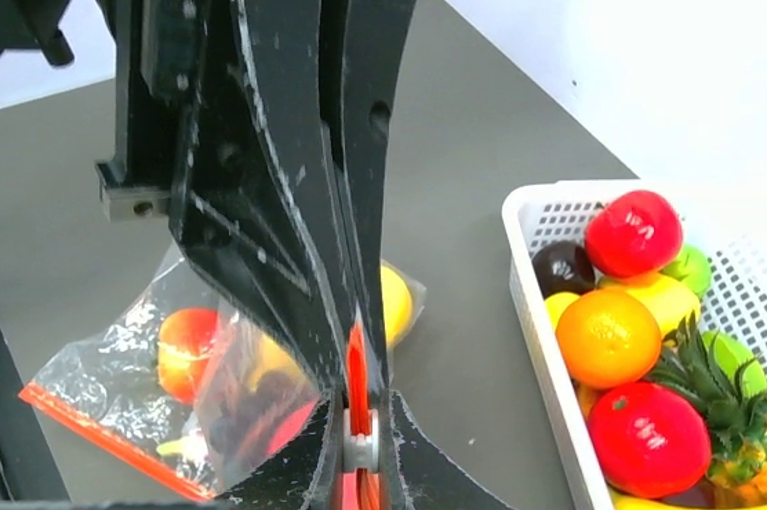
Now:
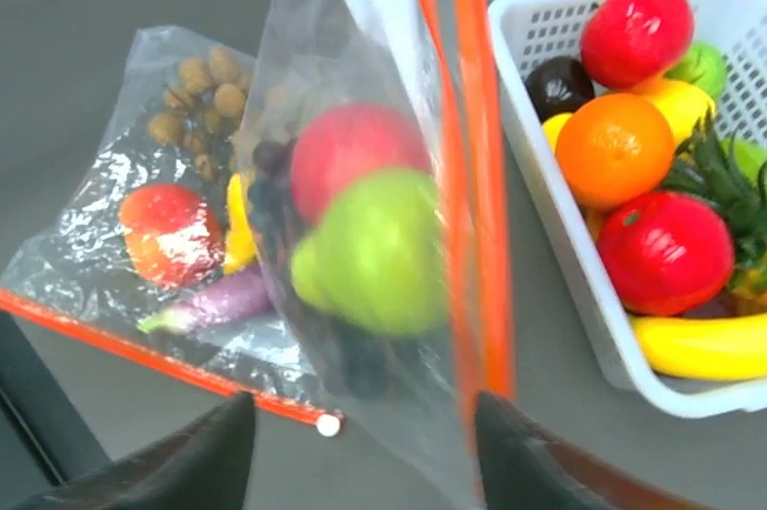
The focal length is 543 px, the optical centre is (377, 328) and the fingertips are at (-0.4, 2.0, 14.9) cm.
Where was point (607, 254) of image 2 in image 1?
[596, 431]
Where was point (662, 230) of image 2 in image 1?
[647, 420]
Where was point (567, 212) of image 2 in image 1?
[562, 388]
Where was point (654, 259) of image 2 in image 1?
[638, 446]
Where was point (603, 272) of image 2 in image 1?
[590, 446]
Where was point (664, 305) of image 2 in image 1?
[645, 488]
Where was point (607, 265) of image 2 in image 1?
[595, 441]
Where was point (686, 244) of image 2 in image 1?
[667, 436]
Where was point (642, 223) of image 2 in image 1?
[629, 410]
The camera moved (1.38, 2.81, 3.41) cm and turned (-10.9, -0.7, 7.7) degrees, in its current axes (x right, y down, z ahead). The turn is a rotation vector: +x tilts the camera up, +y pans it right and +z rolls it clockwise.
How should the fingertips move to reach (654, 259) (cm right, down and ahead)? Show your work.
Match in image 1: (638, 446)
Lens distortion: small
Without the rotation = (638, 446) rotated by (10.9, 0.7, -7.7) degrees = (648, 306)
Disparity in y = 306 - 259 = 47 px
Pixels from centre = 306 - 328 = -22 px
Depth = (focal length * move down - pixels from centre * move ahead) / disparity = (543 * 2.81 - (-22) * 3.41) / 47 = (1525.83 - (-75.02)) / 47 = 1600.85 / 47 = 34.1 cm
Right of the camera: about 17.6 cm
Down from the camera: about -4.4 cm
From the fingertips = (right, down, depth) - fingertips = (17.6, -4.4, 34.1) - (-0.4, 2.0, 14.9) = (18.0, -6.4, 19.2) cm
Between the fingers? no
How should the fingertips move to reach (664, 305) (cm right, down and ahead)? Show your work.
Match in image 1: (645, 488)
Lens distortion: too large to triangulate
Depth by eye: about 34.0 cm
Right of the camera = (x - centre x) * depth / focal length = (664 - 377) * 34.0 / 543 = 18.0 cm
Down from the camera = (y - centre y) * depth / focal length = (305 - 328) * 34.0 / 543 = -1.4 cm
From the fingertips = (right, down, depth) - fingertips = (18.0, -1.4, 34.0) - (-0.4, 2.0, 14.9) = (18.4, -3.4, 19.1) cm
Between the fingers? no
